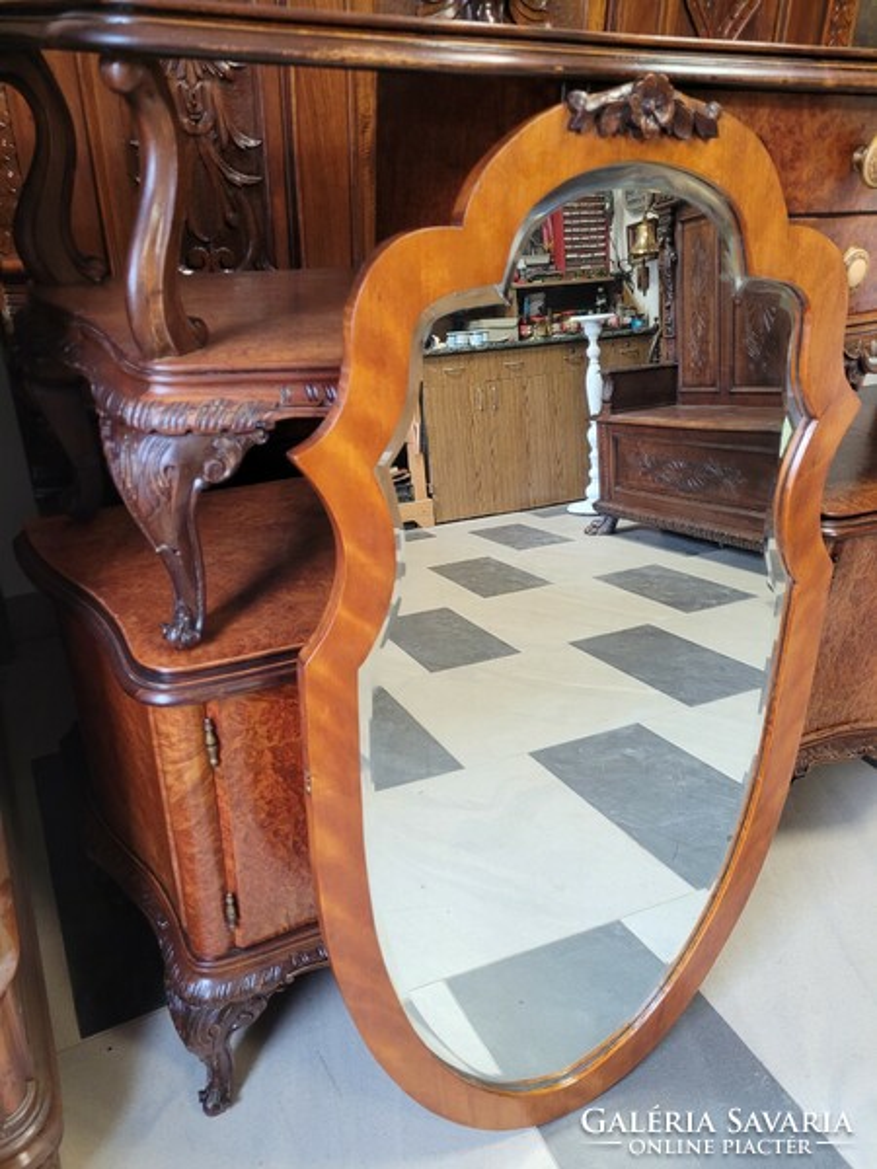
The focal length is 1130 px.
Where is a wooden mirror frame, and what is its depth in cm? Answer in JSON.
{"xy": [373, 562], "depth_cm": 99.9}
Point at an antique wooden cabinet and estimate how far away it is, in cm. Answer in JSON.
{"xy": [201, 749], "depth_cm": 115.1}
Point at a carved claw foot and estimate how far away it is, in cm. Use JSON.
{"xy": [174, 488], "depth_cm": 106.2}
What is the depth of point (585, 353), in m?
1.252
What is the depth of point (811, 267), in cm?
110.0
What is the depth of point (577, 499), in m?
1.342
